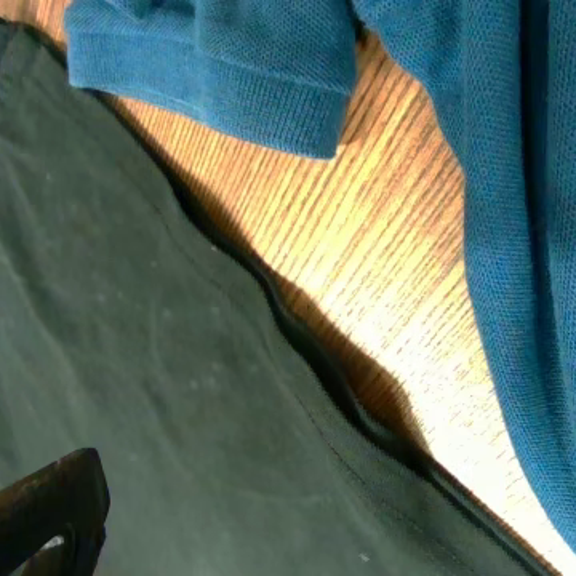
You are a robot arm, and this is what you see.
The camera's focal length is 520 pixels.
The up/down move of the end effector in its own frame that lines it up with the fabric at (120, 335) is 4.3 centimeters down.
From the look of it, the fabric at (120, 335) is 22.7 centimeters from the camera.
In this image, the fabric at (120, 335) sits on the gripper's left.
